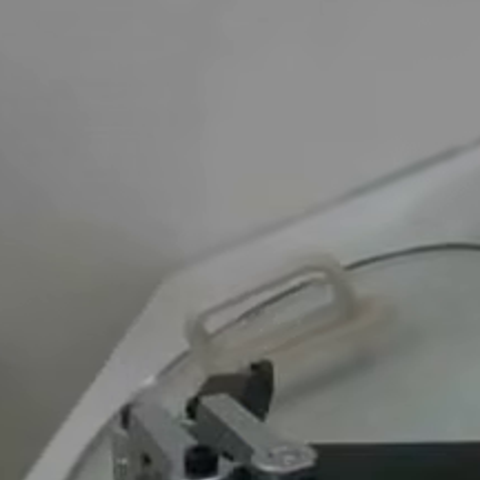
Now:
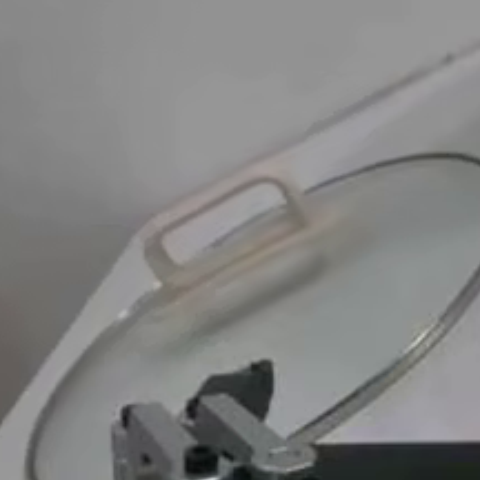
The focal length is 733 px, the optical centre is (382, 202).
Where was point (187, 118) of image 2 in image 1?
[222, 179]
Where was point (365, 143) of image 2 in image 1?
[403, 222]
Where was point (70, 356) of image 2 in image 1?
[91, 422]
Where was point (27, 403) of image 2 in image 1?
[47, 470]
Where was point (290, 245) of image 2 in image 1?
[335, 336]
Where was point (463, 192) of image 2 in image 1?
out of view
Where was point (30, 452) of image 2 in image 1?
out of view
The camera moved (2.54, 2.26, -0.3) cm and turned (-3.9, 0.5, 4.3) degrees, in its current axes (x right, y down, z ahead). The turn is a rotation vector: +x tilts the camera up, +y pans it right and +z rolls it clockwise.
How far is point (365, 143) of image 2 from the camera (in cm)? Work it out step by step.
Same point in image 1: (403, 222)
Lens distortion: small
Without the rotation = (403, 222) rotated by (3.9, -0.5, -4.3) degrees = (396, 171)
Parallax in x = 396 − 365 = 31 px
Pixels from centre = 396 − 382 = 14 px
Depth = (focal length × move right − pixels from centre × move ahead) ÷ parallax = (733 × 2.54 − 14 × (-0.3)) ÷ 31 = (1861.82 − (-4.2)) ÷ 31 = 1866.02 ÷ 31 = 60.2 cm
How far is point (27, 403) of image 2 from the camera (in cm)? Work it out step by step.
Same point in image 1: (47, 470)
Lens distortion: small
Without the rotation = (47, 470) rotated by (3.9, -0.5, -4.3) degrees = (66, 440)
Parallax in x = 66 − 27 = 39 px
Pixels from centre = 66 − 382 = -316 px
Depth = (focal length × move right − pixels from centre × move ahead) ÷ parallax = (733 × 2.54 − (-316) × (-0.3)) ÷ 39 = (1861.82 − 94.8) ÷ 39 = 1767.02 ÷ 39 = 45.3 cm
